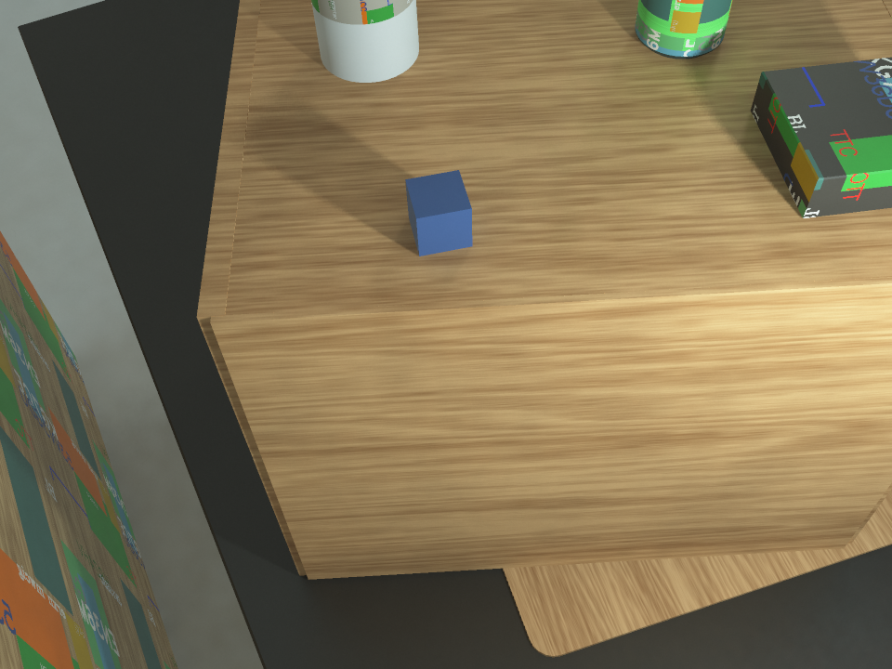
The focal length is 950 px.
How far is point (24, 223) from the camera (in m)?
1.80
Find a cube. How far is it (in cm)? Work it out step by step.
Position in the image: (439, 213)
Opposite edges: (433, 175), (447, 250)
Apparent size = sqrt((447 - 433)**2 + (250 - 175)**2) = 76 px
Real size ~ 3.8 cm
Depth = focal length * real size / apparent size = 950 * 3.8 / 76 = 47.5 cm
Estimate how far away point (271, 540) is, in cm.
73.9
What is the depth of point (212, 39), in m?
1.12
